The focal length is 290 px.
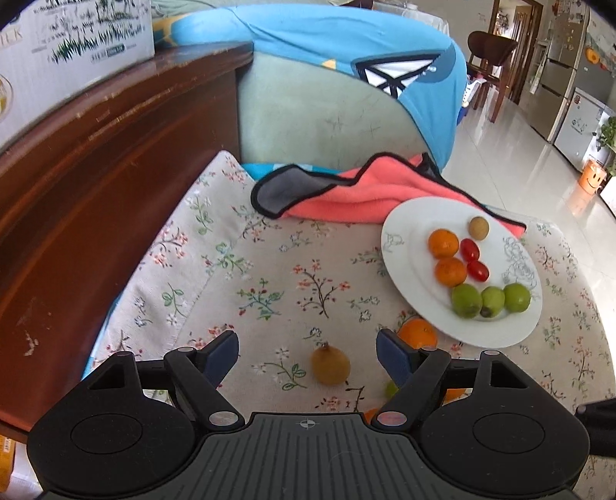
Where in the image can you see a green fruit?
[392,389]

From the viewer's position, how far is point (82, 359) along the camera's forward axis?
0.160 meters

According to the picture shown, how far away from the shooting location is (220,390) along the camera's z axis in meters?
0.188

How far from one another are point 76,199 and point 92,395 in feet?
0.486

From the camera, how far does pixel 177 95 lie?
0.195 metres

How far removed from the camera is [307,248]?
28.9cm

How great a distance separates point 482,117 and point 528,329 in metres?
2.552

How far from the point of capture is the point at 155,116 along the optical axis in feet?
0.638

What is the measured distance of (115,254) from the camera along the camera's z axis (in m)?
0.191

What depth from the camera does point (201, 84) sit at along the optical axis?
22.3cm

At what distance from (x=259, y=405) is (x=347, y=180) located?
28.8 centimetres

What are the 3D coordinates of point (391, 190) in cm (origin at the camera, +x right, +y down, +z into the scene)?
(9.8, -9.0, 32.3)

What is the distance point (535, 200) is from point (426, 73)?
130.7 centimetres

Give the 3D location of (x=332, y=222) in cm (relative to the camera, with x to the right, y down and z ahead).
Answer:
(2.6, -4.9, 32.0)

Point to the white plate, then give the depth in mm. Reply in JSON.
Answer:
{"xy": [397, 246], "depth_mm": 280}

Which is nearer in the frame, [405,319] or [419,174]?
[405,319]

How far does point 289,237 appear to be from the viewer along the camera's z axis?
300 millimetres

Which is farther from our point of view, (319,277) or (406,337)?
(319,277)

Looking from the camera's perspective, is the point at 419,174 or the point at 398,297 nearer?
the point at 398,297
